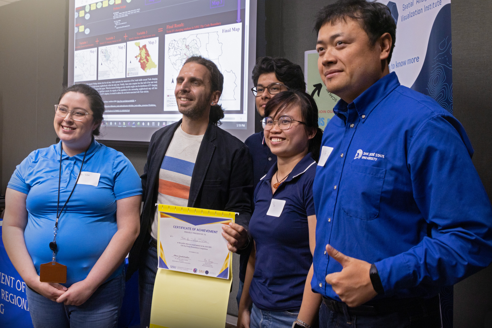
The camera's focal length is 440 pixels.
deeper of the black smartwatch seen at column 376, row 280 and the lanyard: the lanyard
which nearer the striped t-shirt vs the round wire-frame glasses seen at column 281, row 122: the round wire-frame glasses
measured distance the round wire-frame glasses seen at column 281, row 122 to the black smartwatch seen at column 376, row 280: 1.9 feet
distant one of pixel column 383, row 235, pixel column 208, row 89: pixel column 208, row 89
